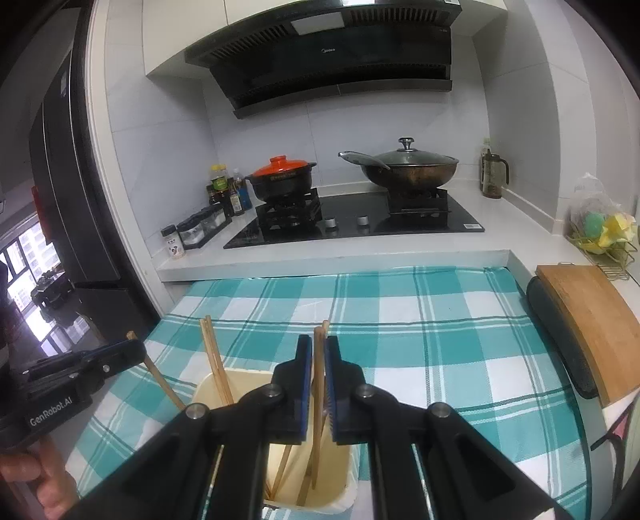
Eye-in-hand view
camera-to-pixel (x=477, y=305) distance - 39.6 centimeters.
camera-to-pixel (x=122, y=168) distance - 52.7 centimeters.
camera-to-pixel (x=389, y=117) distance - 79.9 centimeters.
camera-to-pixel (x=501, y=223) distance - 54.2 centimeters.
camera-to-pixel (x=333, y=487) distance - 13.3 centimeters.
